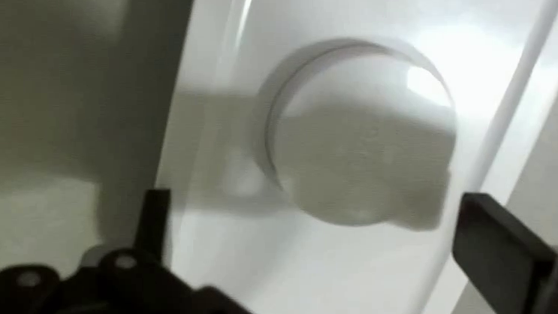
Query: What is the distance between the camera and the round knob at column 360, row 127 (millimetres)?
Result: 157
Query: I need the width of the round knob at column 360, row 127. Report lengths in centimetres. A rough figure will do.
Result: 6
